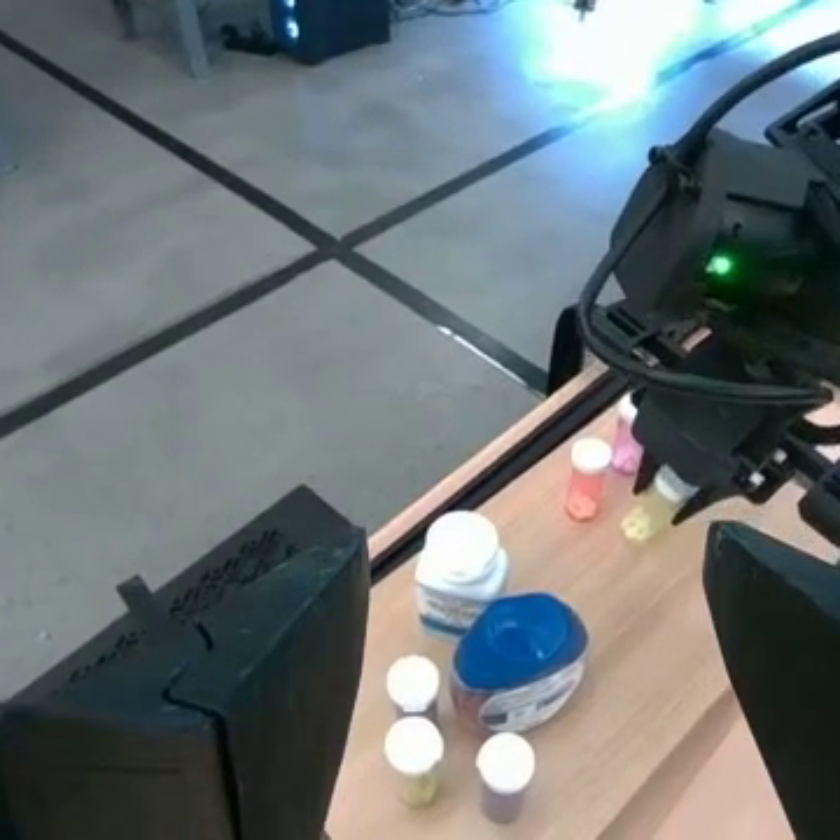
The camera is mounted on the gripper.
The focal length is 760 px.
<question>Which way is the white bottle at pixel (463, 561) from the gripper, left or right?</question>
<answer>Left, as far as I can tell.</answer>
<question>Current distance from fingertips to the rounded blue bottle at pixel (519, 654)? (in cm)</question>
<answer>The gap is 27.5 cm.</answer>
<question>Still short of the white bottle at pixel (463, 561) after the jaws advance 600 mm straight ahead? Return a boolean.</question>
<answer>false</answer>
